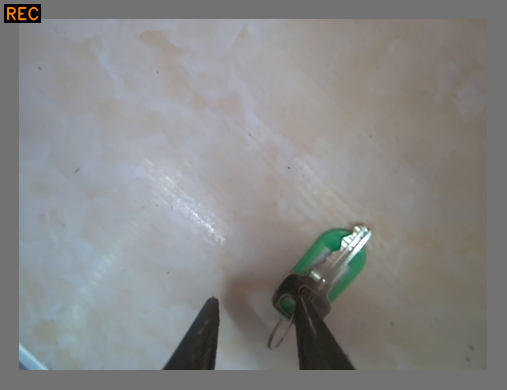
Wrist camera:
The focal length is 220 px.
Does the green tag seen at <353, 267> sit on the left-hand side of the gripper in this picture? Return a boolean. False
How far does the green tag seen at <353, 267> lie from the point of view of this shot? It's about 0.096 metres away.
